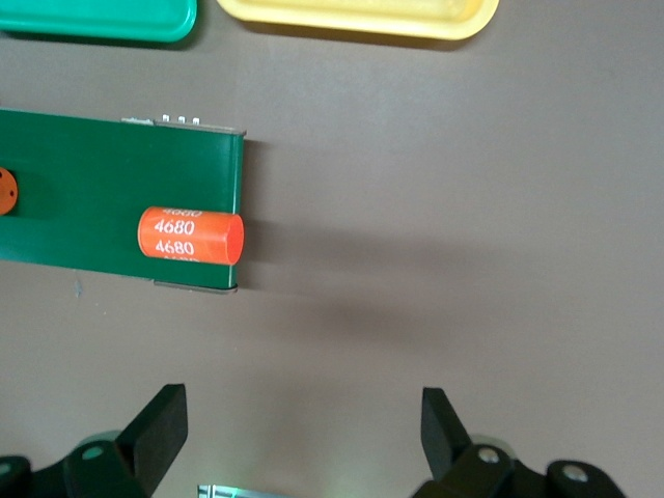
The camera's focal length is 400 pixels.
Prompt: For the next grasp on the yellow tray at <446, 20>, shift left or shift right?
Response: right

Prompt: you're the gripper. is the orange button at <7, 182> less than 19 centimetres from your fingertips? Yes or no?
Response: no

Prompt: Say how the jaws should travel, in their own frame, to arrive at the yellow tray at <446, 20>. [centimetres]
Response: Measured from the fingertips in gripper coordinates, the yellow tray at <446, 20> lies 11.9 centimetres to the right, 25.0 centimetres up and 24.0 centimetres forward.

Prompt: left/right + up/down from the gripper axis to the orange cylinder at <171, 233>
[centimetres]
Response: Move 13.0 centimetres to the left and 5.2 centimetres up.

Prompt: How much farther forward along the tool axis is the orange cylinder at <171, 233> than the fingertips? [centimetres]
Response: That'd be 19.7 centimetres.

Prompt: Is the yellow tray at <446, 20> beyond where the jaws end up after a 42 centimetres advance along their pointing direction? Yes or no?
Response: no

